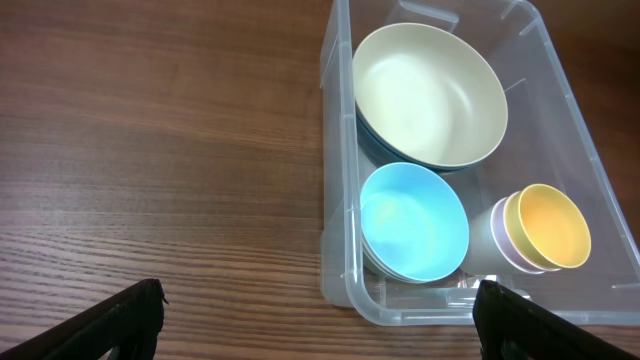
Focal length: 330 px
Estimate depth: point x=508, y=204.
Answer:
29.9 cm
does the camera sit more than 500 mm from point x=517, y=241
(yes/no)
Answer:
no
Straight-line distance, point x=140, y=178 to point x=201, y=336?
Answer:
16.6 cm
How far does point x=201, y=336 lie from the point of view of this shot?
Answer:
28.6 cm
